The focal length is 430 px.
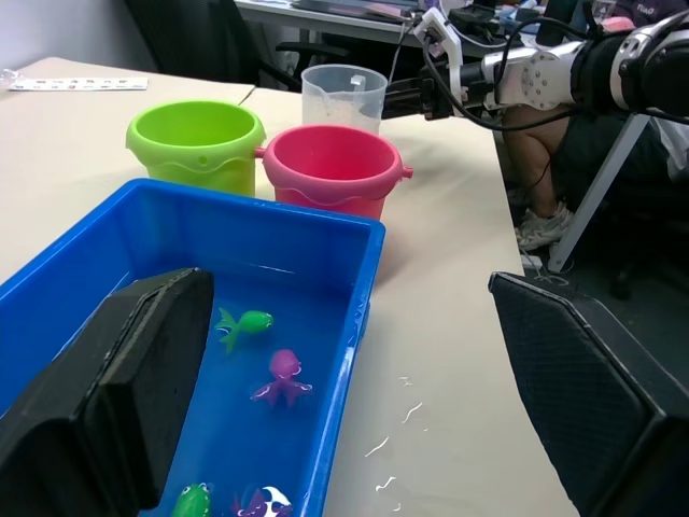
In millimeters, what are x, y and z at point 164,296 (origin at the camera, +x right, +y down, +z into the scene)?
(-30, 6, 70)

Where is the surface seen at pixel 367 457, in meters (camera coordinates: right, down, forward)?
(0.015, 0.116, 0.246)

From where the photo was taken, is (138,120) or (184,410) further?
(138,120)

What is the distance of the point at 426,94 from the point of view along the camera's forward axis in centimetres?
48.3

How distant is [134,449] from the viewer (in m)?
0.059

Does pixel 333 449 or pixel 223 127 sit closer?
pixel 333 449

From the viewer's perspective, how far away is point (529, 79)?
0.436 metres

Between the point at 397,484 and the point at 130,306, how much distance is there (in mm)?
217

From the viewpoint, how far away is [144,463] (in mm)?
61

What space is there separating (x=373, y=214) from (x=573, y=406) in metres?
0.283

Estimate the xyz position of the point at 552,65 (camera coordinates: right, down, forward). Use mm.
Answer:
(209, -192, 416)

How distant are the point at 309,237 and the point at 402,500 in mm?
175

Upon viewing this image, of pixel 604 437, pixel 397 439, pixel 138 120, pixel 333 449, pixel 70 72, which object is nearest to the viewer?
pixel 604 437

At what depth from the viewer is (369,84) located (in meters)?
0.476

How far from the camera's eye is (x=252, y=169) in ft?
1.210

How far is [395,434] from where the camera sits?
0.259 metres

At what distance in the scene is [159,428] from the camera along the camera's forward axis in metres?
0.065

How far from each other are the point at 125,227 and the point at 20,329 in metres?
0.097

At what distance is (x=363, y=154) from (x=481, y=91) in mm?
175

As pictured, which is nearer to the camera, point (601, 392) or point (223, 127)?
point (601, 392)

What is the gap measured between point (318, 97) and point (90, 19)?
0.662 m

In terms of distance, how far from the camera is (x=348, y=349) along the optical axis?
8.45 inches

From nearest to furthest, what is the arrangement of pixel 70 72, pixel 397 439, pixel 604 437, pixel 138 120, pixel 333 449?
pixel 604 437 < pixel 333 449 < pixel 397 439 < pixel 138 120 < pixel 70 72
